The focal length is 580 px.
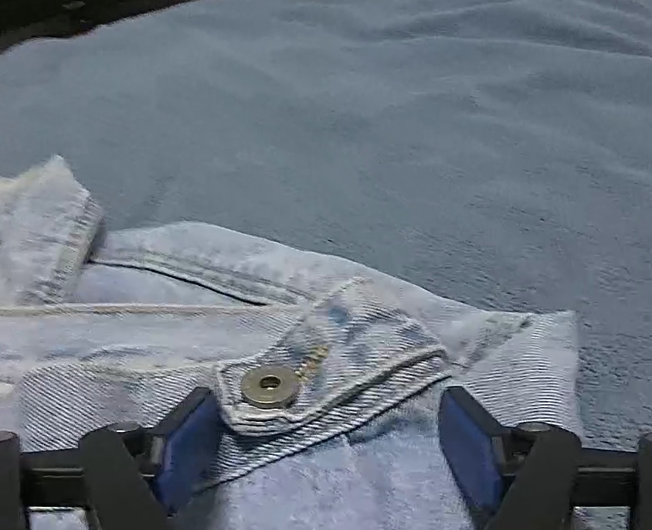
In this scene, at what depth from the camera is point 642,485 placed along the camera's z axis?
0.07m

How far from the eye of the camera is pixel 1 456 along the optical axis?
8.0 centimetres

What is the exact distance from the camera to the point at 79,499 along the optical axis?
8.3 centimetres

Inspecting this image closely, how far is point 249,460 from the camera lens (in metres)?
0.13

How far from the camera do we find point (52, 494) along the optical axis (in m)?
0.08
